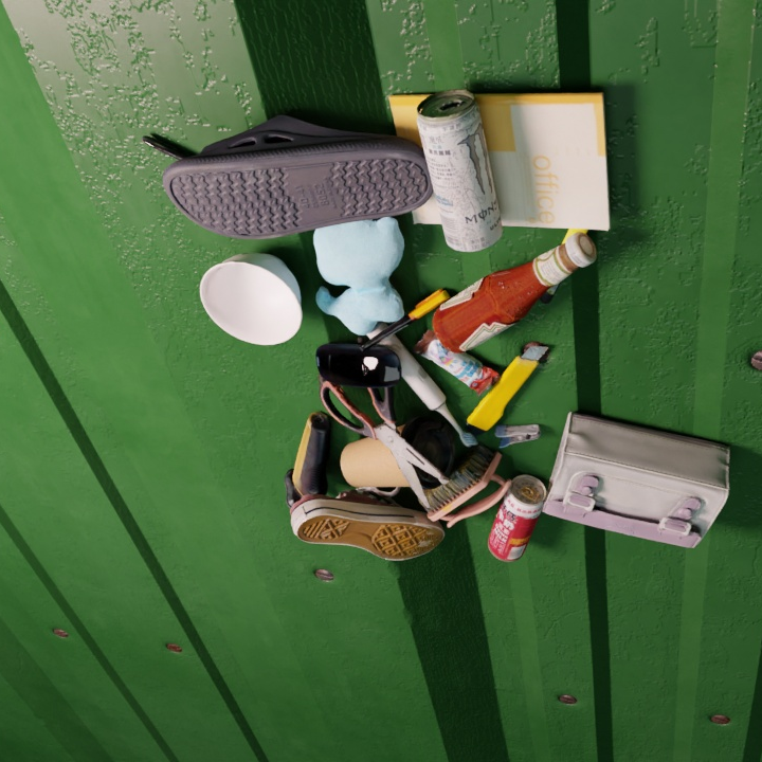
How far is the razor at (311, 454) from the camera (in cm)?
131.8
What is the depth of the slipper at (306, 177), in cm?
97.2
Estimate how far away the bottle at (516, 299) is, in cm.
102.1
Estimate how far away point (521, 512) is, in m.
1.27
